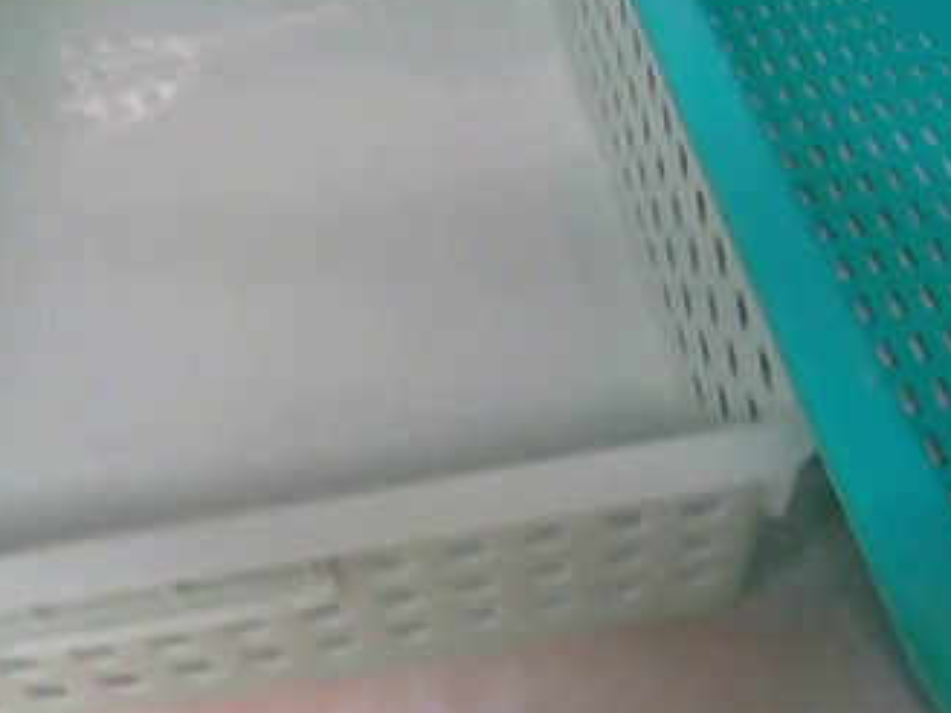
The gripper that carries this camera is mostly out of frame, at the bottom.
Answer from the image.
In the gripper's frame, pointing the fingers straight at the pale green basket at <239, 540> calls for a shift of 2 inches to the left and 2 inches down.
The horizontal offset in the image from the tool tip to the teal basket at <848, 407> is 2 inches to the right.
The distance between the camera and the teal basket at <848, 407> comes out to 6 inches.
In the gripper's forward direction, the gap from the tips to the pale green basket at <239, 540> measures 3 inches.
